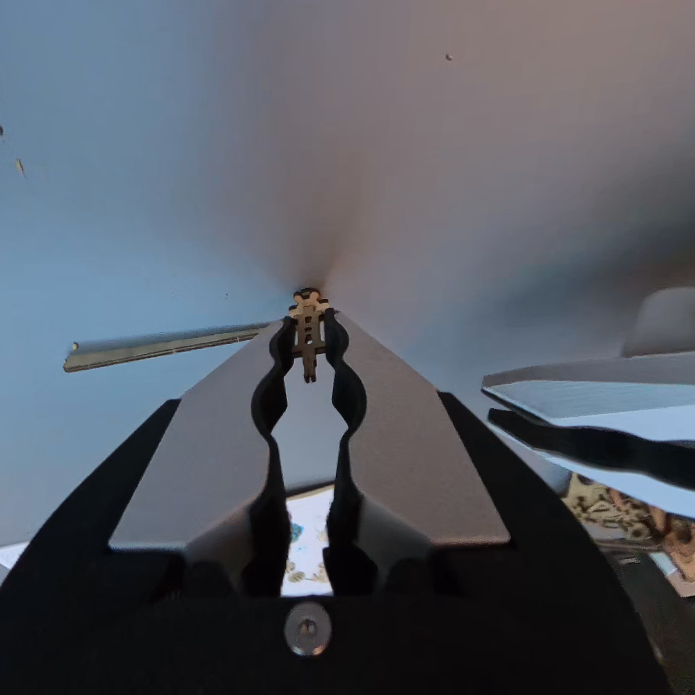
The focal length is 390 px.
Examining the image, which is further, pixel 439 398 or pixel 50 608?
pixel 439 398

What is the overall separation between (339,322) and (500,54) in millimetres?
94

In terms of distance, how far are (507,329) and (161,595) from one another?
179 millimetres

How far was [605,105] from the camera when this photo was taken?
141mm

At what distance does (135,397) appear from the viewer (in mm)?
179

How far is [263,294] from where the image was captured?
16.0 cm

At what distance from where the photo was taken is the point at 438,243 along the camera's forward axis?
0.528ft

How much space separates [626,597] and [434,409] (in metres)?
0.044

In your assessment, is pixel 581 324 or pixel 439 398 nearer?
pixel 439 398

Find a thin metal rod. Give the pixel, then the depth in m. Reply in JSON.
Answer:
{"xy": [170, 347], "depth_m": 0.162}

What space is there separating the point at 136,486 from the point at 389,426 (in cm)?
5.2

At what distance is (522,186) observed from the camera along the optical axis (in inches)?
6.02

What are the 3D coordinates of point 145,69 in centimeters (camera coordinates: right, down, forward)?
(-5.8, -7.9, 10.9)

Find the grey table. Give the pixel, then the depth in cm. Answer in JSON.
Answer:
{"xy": [506, 86], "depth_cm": 13.2}

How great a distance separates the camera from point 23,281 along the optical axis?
13.7 centimetres

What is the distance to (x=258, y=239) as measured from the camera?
0.145m

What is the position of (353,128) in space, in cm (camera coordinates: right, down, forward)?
(0.1, -7.1, 12.9)

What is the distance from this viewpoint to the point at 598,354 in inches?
8.56
